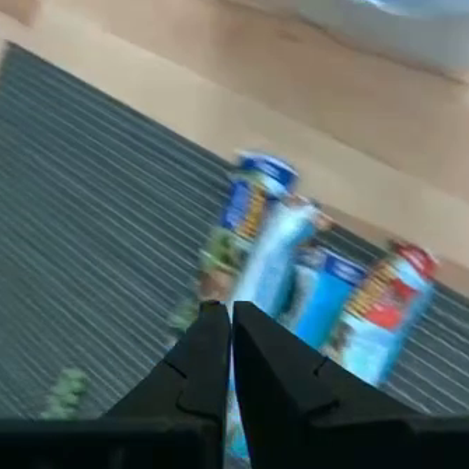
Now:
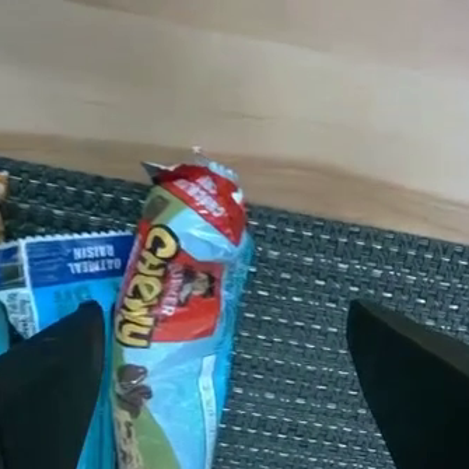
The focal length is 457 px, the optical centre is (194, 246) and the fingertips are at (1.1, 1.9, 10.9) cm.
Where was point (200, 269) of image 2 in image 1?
[402, 292]
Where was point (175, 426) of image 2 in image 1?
[360, 367]
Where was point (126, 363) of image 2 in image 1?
[345, 322]
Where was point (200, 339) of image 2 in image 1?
[387, 330]
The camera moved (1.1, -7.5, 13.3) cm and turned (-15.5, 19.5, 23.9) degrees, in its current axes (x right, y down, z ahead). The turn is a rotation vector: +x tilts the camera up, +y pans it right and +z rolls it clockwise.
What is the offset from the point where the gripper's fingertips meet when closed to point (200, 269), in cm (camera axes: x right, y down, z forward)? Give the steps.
Same point in image 1: (402, 292)
Lens distortion: small
Corrected for the turn = (402, 292) rotated by (15.5, -19.5, -23.9) degrees = (216, 119)
Disparity in y = 119 - 269 = -150 px
Pixels from centre = 119 - 246 = -127 px
Depth = (focal length * move down - pixels from centre * move ahead) / disparity = (457 * (-7.5) - (-127) * 13.3) / (-150) = (-3427.5 - (-1689.1)) / (-150) = -1738.4 / (-150) = 11.6 cm
Right of the camera = (x - centre x) * depth / focal length = (200 - 194) * 11.6 / 457 = 0.2 cm
Down from the camera = (y - centre y) * depth / focal length = (269 - 246) * 11.6 / 457 = 0.6 cm
Offset = (right, down, depth) - fingertips = (0.2, 0.6, 11.6) - (1.1, 1.9, 10.9) = (-0.9, -1.3, 0.7) cm
Would closing now pinch that exact spot? maybe
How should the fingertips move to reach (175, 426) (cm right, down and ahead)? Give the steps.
Same point in image 1: (360, 367)
Lens distortion: small
Corrected for the turn = (360, 367) rotated by (15.5, -19.5, -23.9) degrees = (206, 199)
Disparity in y = 199 - 426 = -227 px
Pixels from centre = 199 - 246 = -47 px
Depth = (focal length * move down - pixels from centre * move ahead) / disparity = (457 * (-7.5) - (-47) * 13.3) / (-227) = (-3427.5 - (-625.1)) / (-227) = -2802.4 / (-227) = 12.3 cm
Right of the camera = (x - centre x) * depth / focal length = (175 - 194) * 12.3 / 457 = -0.5 cm
Down from the camera = (y - centre y) * depth / focal length = (426 - 246) * 12.3 / 457 = 4.8 cm
Offset = (right, down, depth) - fingertips = (-0.5, 4.8, 12.3) - (1.1, 1.9, 10.9) = (-1.6, 2.9, 1.4) cm
Would closing now pinch that exact spot? no
